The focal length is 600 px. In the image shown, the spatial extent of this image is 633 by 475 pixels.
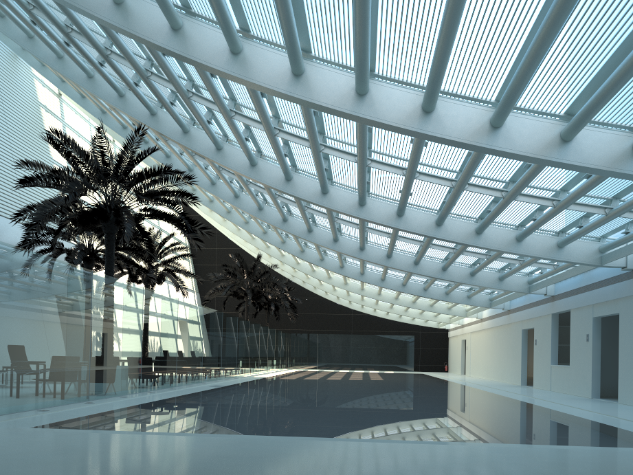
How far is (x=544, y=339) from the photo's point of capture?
2083cm

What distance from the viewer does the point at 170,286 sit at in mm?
39319

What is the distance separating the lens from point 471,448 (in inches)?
257

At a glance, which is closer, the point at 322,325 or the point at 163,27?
the point at 163,27

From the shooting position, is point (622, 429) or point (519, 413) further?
point (519, 413)

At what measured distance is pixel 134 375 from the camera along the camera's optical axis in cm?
1410

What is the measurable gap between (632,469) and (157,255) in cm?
2434

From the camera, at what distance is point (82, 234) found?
21074mm

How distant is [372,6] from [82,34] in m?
6.93

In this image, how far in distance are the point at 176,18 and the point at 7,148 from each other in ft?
56.0

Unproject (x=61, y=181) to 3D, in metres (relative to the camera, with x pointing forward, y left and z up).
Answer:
(15.07, 6.23, 1.32)

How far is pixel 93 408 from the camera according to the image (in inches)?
412

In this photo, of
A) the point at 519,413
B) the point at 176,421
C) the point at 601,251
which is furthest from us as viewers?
the point at 601,251

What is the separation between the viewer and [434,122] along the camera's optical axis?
28.7ft

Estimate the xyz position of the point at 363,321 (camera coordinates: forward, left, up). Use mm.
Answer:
(44954, -3536, -6298)

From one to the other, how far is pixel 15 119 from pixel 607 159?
22.7 metres

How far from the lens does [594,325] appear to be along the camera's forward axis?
54.4 feet

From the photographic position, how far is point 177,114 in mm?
14678

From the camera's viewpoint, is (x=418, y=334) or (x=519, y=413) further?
(x=418, y=334)

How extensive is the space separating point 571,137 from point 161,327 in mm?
11541

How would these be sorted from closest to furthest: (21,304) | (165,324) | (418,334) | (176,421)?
(176,421), (21,304), (165,324), (418,334)

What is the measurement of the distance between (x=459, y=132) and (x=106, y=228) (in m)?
10.3

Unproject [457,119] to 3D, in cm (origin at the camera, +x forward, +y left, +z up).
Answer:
(873, -195, 159)
